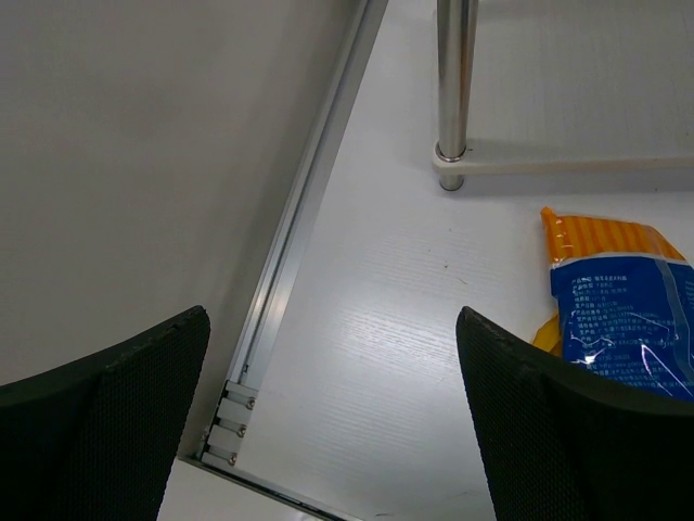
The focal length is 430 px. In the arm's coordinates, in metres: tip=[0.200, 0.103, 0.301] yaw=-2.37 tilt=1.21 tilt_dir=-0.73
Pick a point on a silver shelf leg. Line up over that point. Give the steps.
Silver shelf leg: pixel (457, 15)
Spot straight below the gripper: (401, 374)
Offset right in the picture: about 0.060 m
Offset up in the picture: about 0.194 m
Picture right, in the arm's axes = (cos(yaw), sin(yaw)) = (cos(-2.37), sin(-2.37)) = (-0.717, -0.697)
Picture up, in the arm's axes = (-sin(yaw), cos(yaw)) = (0.697, -0.717)
Move = offset right * picture right + offset up * picture up = 0.060 * (-0.717, -0.697) + 0.194 * (0.697, -0.717) = (0.092, -0.181) m
Goal = tip + move = (0.200, 0.103) + (0.092, -0.181) = (0.292, -0.078) m
Length of the move = sqrt(0.092^2 + (-0.181)^2) = 0.203 m
Lined up before moving (within 0.02 m)? 0.203 >= 0.02, so no
